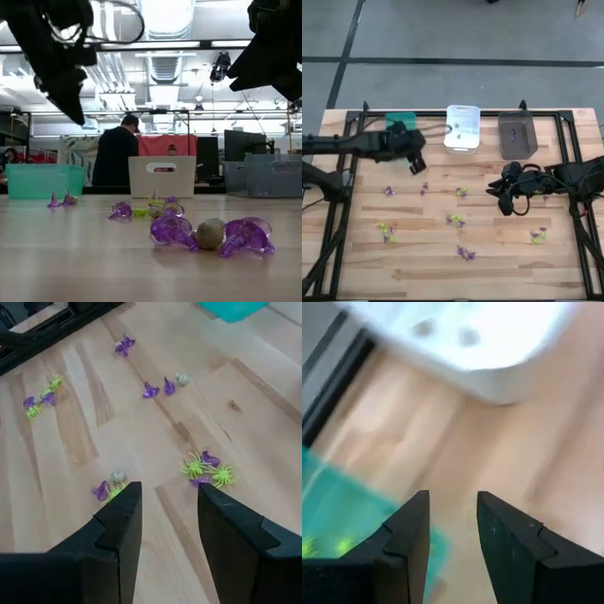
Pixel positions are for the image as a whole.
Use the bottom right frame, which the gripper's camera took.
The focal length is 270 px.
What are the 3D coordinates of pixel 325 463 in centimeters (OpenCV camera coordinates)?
(-14.2, 1.2, 29.1)

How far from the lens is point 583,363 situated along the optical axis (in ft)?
0.850

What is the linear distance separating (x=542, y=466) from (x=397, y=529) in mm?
195

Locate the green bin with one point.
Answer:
(318,537)

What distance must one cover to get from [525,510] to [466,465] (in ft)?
0.211

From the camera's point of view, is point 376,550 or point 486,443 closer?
point 376,550

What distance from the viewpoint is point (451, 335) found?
295 mm

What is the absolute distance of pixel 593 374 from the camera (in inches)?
10.01

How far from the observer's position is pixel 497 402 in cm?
25.8

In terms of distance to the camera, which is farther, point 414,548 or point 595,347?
point 595,347

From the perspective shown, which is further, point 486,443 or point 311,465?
point 311,465

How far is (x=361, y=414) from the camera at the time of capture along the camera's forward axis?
29.6 cm

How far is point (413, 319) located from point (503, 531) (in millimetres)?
298

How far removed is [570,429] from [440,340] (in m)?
0.162

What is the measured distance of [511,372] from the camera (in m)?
0.195

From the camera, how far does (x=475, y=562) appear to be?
23.3 cm

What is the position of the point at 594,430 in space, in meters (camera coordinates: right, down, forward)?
(0.120, -0.020, 0.242)

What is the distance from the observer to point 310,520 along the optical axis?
0.904ft
